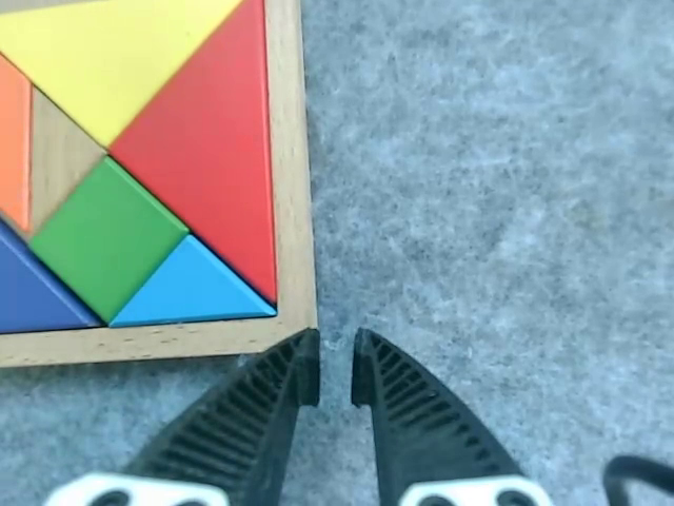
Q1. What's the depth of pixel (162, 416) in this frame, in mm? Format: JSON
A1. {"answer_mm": 141}

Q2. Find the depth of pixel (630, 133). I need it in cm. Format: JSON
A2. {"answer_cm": 13.7}

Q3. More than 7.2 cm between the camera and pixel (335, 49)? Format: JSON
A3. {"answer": true}

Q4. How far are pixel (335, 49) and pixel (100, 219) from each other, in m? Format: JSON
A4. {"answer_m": 0.088}

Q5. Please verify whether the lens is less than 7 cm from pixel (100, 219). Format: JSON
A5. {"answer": false}

